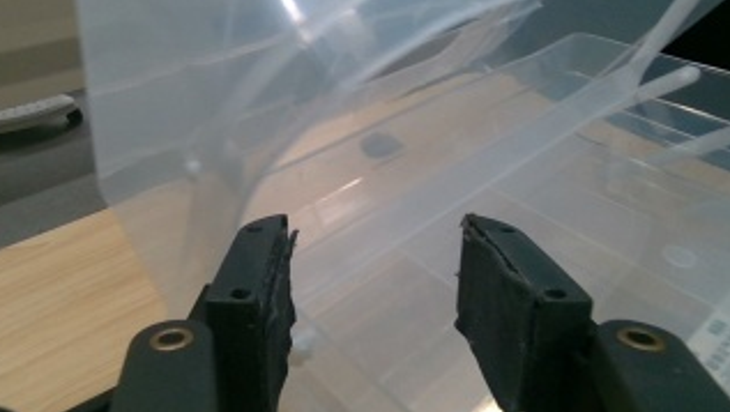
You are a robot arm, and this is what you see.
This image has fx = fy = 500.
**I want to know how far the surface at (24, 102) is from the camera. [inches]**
46.8 inches

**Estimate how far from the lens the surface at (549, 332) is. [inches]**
2.9 inches

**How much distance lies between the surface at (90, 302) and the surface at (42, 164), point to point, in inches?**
57.4 inches

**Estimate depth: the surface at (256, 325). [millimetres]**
72 millimetres

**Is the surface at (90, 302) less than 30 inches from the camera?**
Yes

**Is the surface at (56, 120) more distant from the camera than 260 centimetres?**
No

